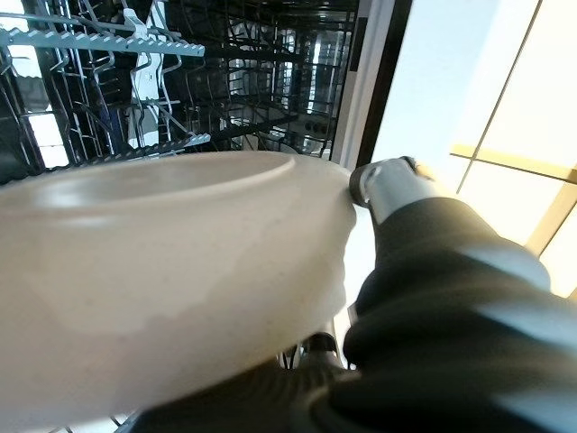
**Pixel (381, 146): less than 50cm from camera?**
Yes

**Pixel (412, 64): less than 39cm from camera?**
Yes

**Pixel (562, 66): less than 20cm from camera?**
No

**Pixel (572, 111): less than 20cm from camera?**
No

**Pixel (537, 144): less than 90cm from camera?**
Yes

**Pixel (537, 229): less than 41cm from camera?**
No

